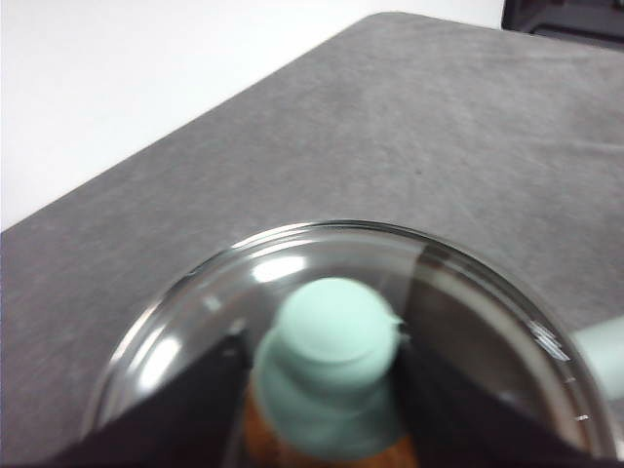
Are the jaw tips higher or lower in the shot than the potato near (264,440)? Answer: In the shot, the jaw tips appear higher than the potato near (264,440).
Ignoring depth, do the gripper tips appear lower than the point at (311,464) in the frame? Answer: No.
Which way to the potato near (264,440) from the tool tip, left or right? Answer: Left, as far as I can tell.
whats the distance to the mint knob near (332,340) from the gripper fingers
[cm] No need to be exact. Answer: About 3 cm straight-line.
